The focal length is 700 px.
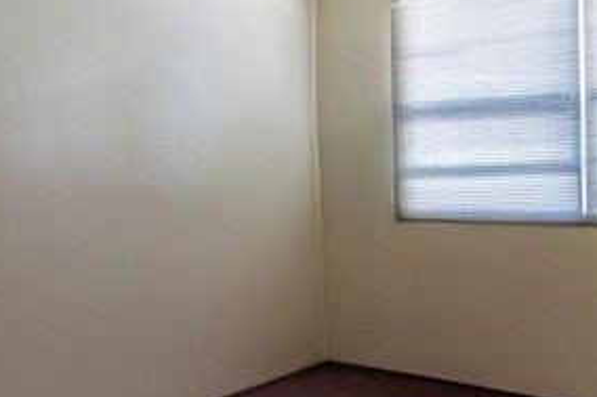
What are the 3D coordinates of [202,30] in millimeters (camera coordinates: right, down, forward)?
(-473, -849, 3527)

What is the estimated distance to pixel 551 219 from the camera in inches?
133

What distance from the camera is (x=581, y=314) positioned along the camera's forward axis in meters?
3.31

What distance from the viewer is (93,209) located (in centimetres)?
308

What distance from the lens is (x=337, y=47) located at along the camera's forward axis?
412 centimetres

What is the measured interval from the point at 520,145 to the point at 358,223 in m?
1.09

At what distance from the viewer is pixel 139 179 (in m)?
3.26

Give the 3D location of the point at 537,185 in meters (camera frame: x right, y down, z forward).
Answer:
(1.20, -0.06, 3.44)

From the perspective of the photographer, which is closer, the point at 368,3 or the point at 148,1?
the point at 148,1

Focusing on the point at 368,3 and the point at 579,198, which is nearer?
the point at 579,198

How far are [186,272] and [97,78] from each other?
101cm

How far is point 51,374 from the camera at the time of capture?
2.96 m

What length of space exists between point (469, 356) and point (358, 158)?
125 centimetres

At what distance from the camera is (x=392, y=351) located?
404 centimetres

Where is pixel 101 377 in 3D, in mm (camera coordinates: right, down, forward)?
(-825, 751, 3143)

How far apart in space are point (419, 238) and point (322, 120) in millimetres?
931

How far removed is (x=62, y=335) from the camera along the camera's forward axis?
2.99 metres

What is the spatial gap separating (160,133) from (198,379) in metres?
1.21

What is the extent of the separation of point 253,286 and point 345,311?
2.25 feet

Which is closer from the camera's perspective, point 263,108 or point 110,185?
point 110,185

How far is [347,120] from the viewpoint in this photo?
4111 millimetres
